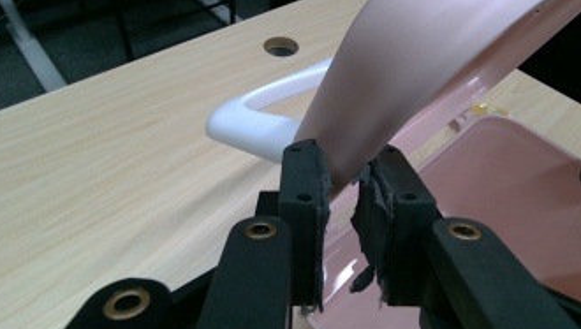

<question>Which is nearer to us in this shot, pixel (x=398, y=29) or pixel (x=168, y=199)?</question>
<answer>pixel (x=398, y=29)</answer>
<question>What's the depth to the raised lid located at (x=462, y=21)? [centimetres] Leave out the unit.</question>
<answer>7.1</answer>
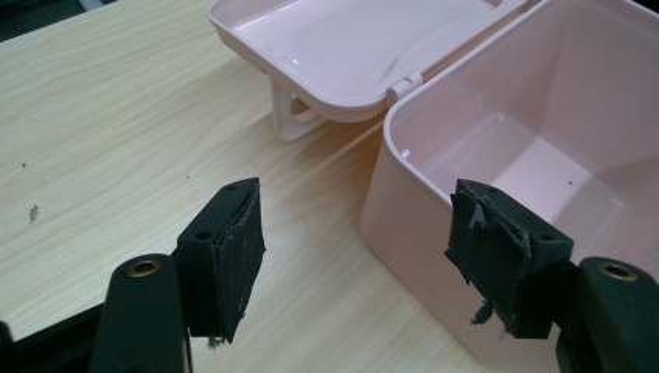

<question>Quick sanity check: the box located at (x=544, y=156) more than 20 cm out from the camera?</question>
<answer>yep</answer>
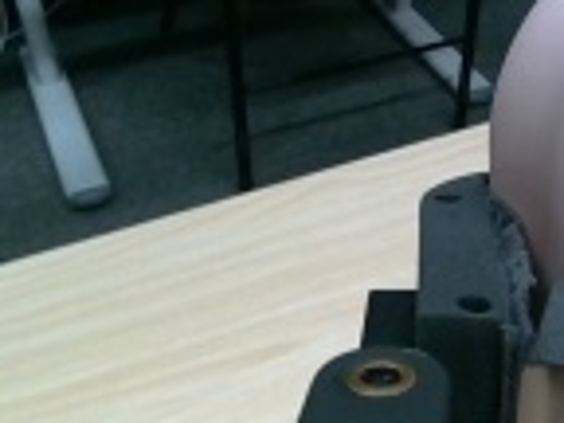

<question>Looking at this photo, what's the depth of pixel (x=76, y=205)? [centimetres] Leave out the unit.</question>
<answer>149.2</answer>
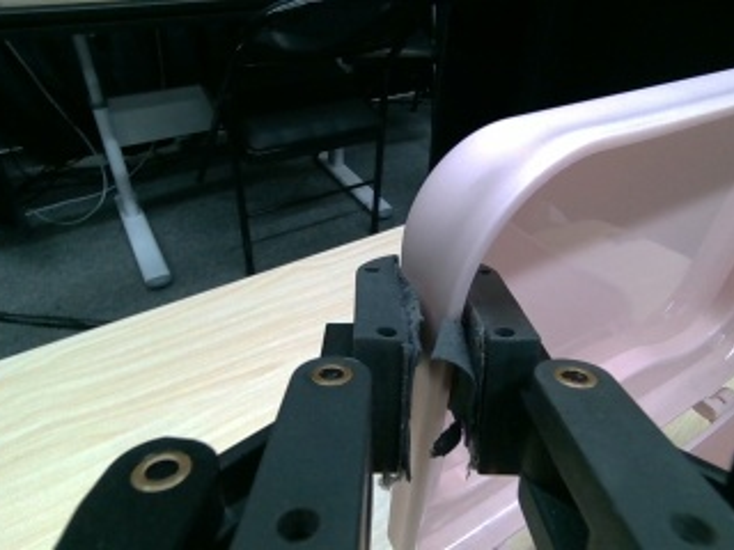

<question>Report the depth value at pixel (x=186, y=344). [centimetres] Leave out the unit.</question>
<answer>41.9</answer>
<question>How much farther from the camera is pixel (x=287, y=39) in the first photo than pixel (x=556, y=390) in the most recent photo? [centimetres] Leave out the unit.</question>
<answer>48.4</answer>
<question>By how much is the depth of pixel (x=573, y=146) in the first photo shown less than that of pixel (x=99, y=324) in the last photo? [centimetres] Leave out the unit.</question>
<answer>86.6</answer>
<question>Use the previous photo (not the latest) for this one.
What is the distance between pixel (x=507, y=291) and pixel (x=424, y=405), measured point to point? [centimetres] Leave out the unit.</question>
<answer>2.0</answer>
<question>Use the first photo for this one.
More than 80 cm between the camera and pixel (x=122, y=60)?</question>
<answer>yep</answer>
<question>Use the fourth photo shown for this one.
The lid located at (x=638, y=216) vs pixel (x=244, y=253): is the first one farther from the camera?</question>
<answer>nope</answer>
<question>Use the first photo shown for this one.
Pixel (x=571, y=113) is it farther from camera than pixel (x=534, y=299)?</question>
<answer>yep</answer>
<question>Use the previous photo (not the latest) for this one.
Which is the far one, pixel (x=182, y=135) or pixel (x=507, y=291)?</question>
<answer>pixel (x=182, y=135)</answer>
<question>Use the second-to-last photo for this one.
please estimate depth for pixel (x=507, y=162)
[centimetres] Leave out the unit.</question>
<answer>9.8</answer>
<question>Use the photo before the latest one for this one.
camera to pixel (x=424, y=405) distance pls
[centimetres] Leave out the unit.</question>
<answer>6.8</answer>
